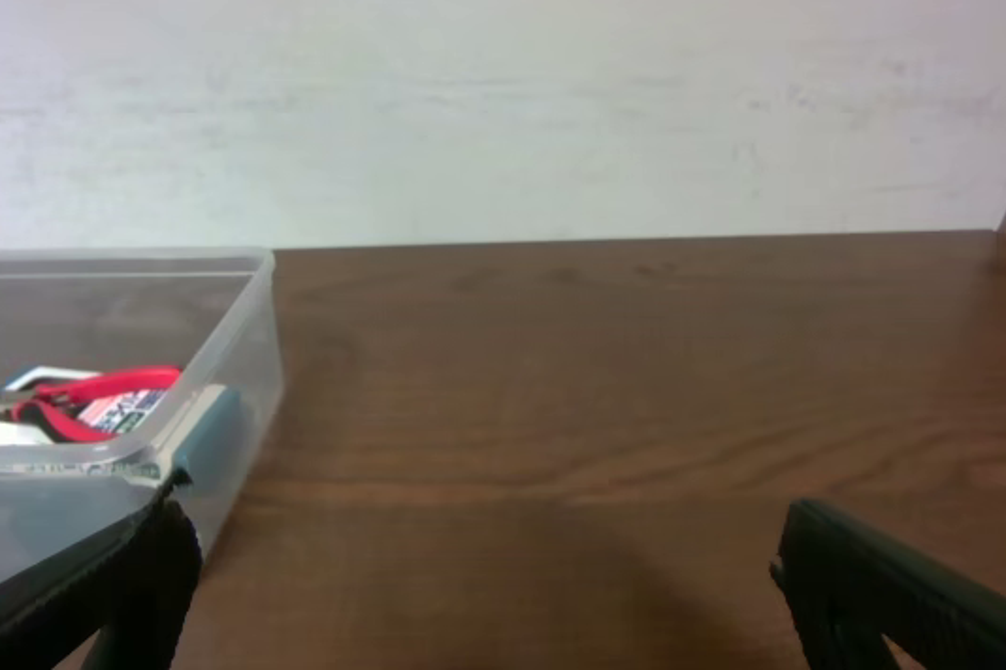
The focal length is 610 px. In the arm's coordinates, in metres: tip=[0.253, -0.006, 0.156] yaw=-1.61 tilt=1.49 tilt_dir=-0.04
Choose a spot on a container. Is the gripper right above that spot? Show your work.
Container: at (97, 311)
Where the gripper would land: below the image
Error right in the image ≈ -0.263 m
Error up in the image ≈ 0.291 m
Image right, in the arm's axes = (cos(yaw), sin(yaw)) = (cos(-1.61), sin(-1.61)) = (-0.039, -0.999)
Image up, in the arm's axes = (-sin(yaw), cos(yaw)) = (0.999, -0.039)
Move = error right * image right + error up * image up = -0.263 * (-0.039, -0.999) + 0.291 * (0.999, -0.039) = (0.301, 0.251) m
Target = tip + move = (0.253, -0.006) + (0.301, 0.251) = (0.554, 0.245) m
Length of the move = sqrt(0.301^2 + 0.251^2) = 0.392 m
Lined up (within 0.02 m)? 0.392 >= 0.02, so no
